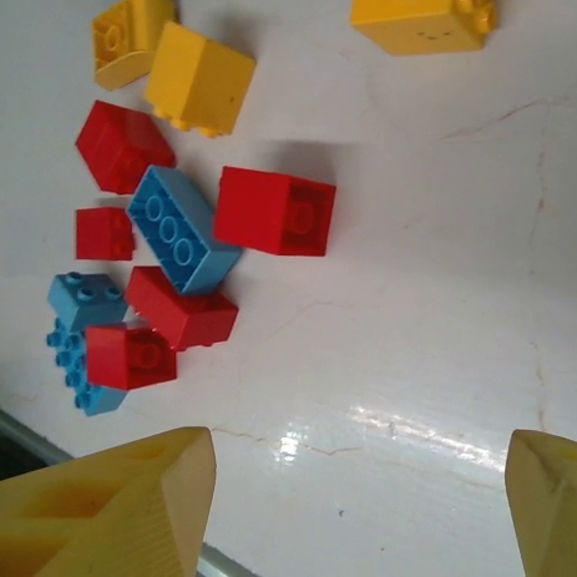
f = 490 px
Prompt: In the camera image, is it false that the yellow lego at (200, 79) isn't on the short blue brick at (86, 299)'s right?
Response: yes

Prompt: Would cropping away the right half of the photo leave the short blue brick at (86, 299) in it?
Response: yes

Prompt: To tow the light blue lego at (170, 209) closer to the centre of the photo, which side of it should the rope be tied to, left or right?
Response: right

Prompt: If someone looked at this image through the back of the sheet, on which side of the light blue lego at (170, 209) would they see the yellow brick at (410, 16), left or right?
Response: left

Prompt: Which direction, left or right from the camera's perspective, does the yellow lego at (200, 79) travel if someone pushes it directly away from the yellow brick at (410, 16)?
Response: left

Prompt: Were both items moved onto the same ray from the camera without changing their distances, which would be the occluder, the yellow brick at (410, 16) or the light blue lego at (170, 209)?
Response: the yellow brick

